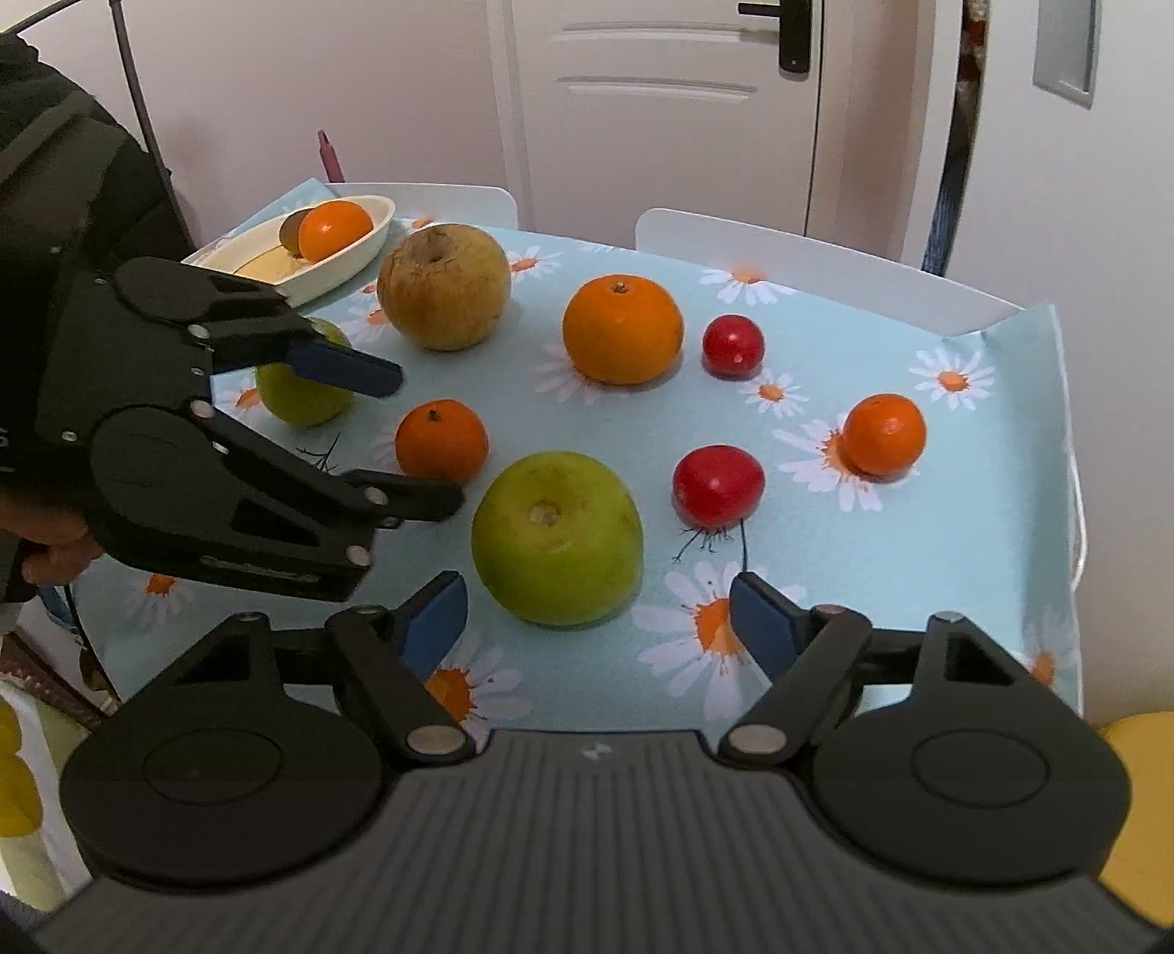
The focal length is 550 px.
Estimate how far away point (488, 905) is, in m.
0.03
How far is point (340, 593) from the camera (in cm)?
14.2
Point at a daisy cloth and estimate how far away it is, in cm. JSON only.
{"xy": [916, 557], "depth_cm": 18.4}
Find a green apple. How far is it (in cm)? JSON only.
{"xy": [557, 537], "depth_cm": 14.9}
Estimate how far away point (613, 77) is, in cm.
105.1
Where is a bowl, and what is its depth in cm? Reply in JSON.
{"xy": [370, 237], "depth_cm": 35.6}
